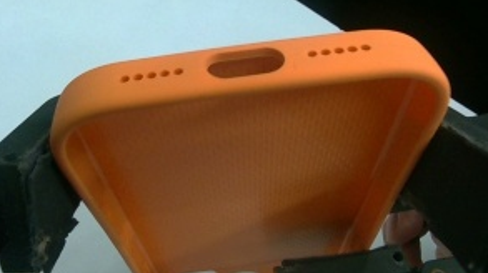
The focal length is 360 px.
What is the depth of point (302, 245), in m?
0.119
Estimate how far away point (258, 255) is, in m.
0.124
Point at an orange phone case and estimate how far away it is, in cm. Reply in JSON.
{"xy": [235, 150], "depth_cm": 8.1}
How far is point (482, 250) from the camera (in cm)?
6.4
